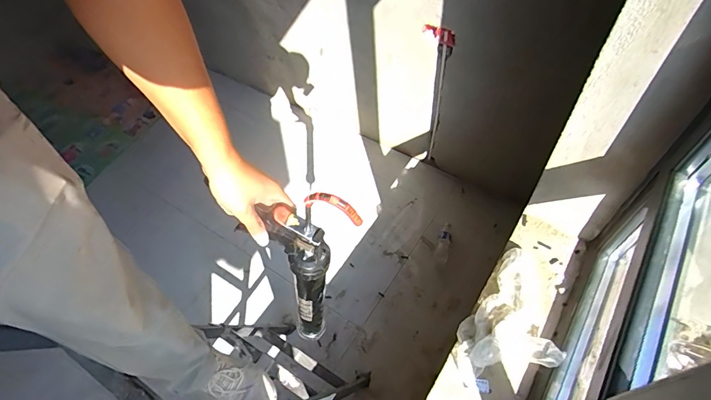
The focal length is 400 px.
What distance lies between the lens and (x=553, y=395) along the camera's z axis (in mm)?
925

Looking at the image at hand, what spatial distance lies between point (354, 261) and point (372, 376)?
0.56 meters

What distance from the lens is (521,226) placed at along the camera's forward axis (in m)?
1.25

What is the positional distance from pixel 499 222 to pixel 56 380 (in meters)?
2.20

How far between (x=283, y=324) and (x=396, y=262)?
0.61m

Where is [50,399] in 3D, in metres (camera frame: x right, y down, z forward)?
(-1.318, 0.863, 1.740)

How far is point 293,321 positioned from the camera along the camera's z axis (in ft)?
6.04

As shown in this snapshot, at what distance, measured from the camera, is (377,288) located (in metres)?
1.96

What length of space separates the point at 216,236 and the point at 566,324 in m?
1.80

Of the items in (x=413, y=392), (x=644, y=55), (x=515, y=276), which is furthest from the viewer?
(x=413, y=392)

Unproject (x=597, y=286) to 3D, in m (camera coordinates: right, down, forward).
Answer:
(0.636, 0.228, 1.062)

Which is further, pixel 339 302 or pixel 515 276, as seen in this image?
pixel 339 302

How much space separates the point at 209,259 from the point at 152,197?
0.59m

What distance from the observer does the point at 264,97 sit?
8.917ft

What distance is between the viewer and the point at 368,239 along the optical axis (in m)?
2.07

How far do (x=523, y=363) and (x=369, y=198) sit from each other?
134.9cm

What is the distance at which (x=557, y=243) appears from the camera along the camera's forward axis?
119.7 centimetres

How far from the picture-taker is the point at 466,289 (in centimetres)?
190.1

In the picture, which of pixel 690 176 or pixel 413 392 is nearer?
pixel 690 176

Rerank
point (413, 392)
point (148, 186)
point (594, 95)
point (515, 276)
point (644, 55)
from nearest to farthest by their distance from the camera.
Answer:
point (644, 55) → point (594, 95) → point (515, 276) → point (413, 392) → point (148, 186)

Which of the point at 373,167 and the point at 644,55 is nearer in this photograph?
the point at 644,55

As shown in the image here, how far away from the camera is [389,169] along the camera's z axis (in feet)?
7.81

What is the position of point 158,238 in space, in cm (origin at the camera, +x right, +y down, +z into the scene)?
(-108.8, 21.3, 222.4)
